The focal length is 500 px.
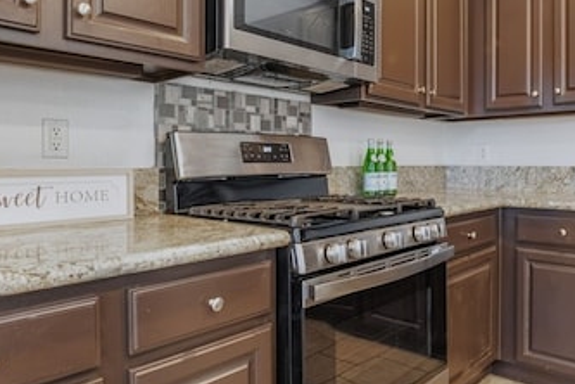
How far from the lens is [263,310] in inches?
51.9

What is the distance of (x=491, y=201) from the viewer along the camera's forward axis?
7.55 ft

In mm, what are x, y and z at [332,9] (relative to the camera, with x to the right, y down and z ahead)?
(175, -695, 1855)

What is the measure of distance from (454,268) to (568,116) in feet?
4.32

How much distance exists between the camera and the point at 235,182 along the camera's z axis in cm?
193

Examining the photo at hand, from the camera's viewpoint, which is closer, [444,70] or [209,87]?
[209,87]

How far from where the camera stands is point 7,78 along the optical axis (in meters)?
1.47

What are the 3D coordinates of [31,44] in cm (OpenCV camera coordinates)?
(-60, -36, 125)

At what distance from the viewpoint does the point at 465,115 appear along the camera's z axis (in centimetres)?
273

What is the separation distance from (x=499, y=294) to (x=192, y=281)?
1.77 meters

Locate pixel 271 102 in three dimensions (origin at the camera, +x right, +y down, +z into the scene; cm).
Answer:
(-6, -38, 214)

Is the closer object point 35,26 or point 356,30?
point 35,26

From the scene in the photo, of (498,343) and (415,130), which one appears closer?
(498,343)

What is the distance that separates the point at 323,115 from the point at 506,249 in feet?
3.63

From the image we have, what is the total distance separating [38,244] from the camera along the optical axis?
121 cm

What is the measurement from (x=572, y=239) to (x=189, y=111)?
1743 millimetres

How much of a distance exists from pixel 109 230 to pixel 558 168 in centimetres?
242

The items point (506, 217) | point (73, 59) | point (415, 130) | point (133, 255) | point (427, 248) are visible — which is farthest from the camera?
point (415, 130)

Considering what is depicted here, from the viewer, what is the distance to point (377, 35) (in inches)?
78.2

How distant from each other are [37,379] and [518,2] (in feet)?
8.81

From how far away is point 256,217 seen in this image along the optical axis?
1488 mm

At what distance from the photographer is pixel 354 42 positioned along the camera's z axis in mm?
1879

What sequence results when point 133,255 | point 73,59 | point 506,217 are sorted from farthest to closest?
1. point 506,217
2. point 73,59
3. point 133,255
